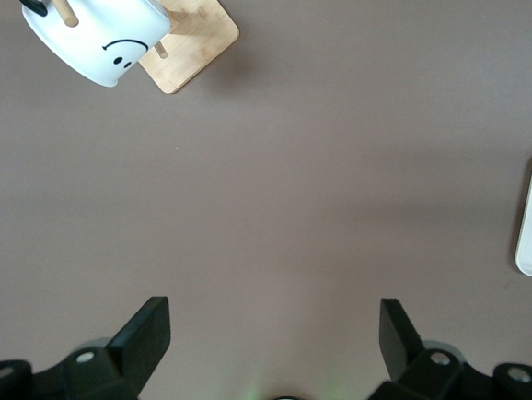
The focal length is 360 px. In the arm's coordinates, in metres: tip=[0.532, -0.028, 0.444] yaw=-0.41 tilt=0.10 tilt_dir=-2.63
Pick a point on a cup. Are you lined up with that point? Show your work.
Cup: pixel (102, 32)
Spot straight below the gripper: (307, 174)
Offset right in the image ≈ -0.164 m
Offset up in the image ≈ 0.169 m
Image right, in the arm's axes = (cos(yaw), sin(yaw)) = (cos(-0.41), sin(-0.41)) = (0.917, -0.399)
Image up, in the arm's axes = (-sin(yaw), cos(yaw)) = (0.399, 0.917)
Move = offset right × image right + offset up × image up = -0.164 × (0.917, -0.399) + 0.169 × (0.399, 0.917) = (-0.083, 0.220) m
New position = tip + move = (0.532, -0.028) + (-0.083, 0.220) = (0.449, 0.192) m
Length of the move = √((-0.083)² + 0.220²) = 0.235 m
Lined up (within 0.02 m)? 0.235 ≥ 0.02, so no
